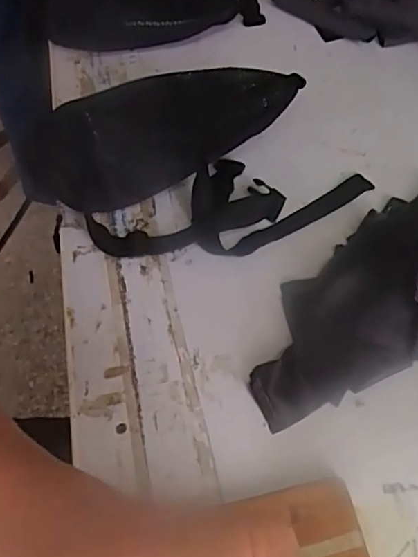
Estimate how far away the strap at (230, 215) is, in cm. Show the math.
Opposite edges: (84, 215), (334, 212)
Real size ≈ 24.4 cm
Size in pixels = √((334 − 84)² + (215 − 212)²) = 250 px
Focal length ≈ 530 px
Distance from the camera = focal length × real size / size in pixels = 530 × 24.4 / 250 = 51.7 cm
